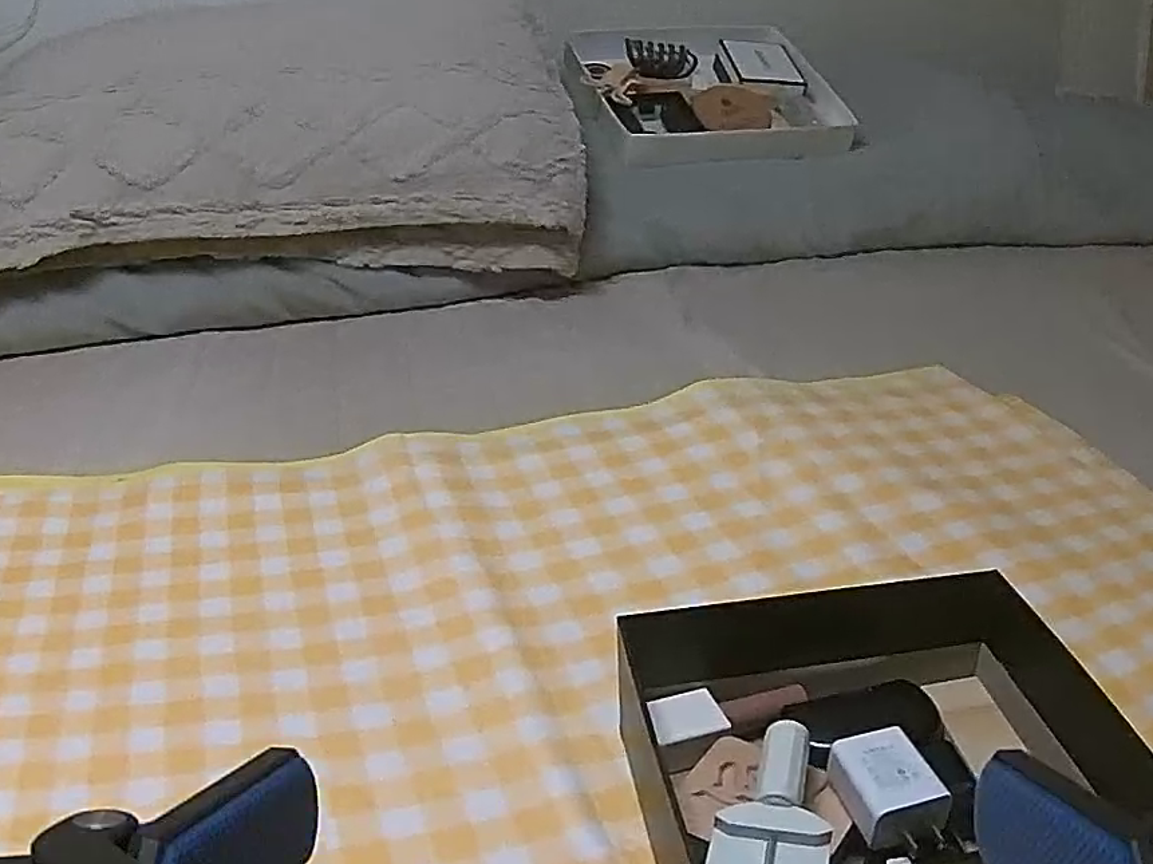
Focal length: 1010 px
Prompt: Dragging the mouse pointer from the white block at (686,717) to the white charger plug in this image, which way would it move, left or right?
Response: right

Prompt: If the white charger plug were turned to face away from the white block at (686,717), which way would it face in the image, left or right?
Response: right

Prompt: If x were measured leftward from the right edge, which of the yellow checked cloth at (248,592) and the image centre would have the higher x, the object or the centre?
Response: the object

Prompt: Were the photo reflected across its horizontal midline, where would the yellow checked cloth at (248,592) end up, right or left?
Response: left

